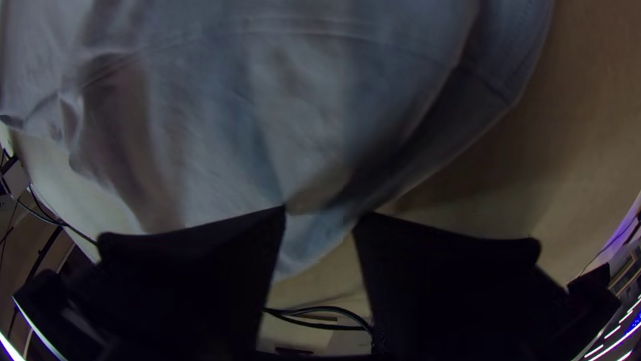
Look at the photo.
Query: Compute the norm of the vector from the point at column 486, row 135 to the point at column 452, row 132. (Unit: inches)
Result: It's about 0.7 inches.
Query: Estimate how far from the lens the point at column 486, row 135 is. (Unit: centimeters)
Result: About 8.0 centimeters from the camera.
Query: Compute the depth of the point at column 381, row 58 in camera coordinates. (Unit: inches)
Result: It's roughly 2.6 inches from the lens.
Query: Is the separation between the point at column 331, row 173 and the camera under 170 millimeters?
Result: Yep.
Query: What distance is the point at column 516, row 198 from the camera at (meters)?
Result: 0.103 meters, roughly.
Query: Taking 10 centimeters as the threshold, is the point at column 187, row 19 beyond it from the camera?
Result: Nope.
